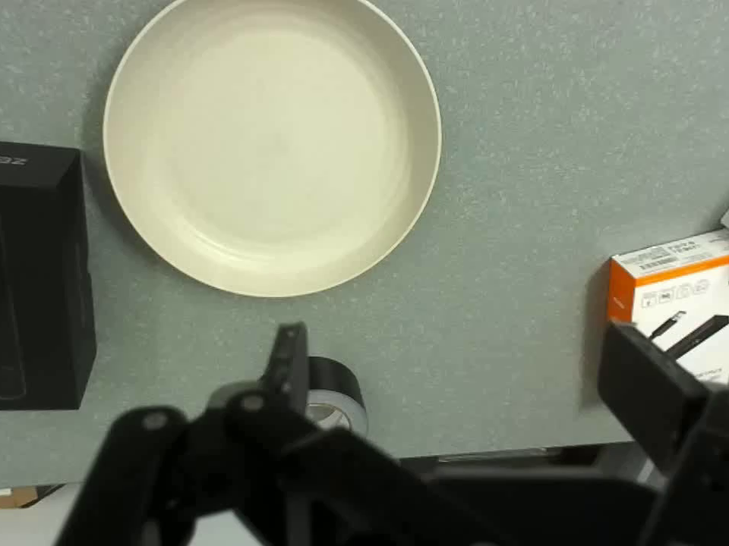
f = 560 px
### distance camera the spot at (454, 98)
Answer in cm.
45.4 centimetres

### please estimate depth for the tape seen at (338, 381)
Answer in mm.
552 millimetres

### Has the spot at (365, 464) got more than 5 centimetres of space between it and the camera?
yes

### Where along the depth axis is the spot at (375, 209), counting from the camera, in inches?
19.0 inches

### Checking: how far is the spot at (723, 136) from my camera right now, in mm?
521 millimetres

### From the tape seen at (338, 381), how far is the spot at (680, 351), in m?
0.365 metres

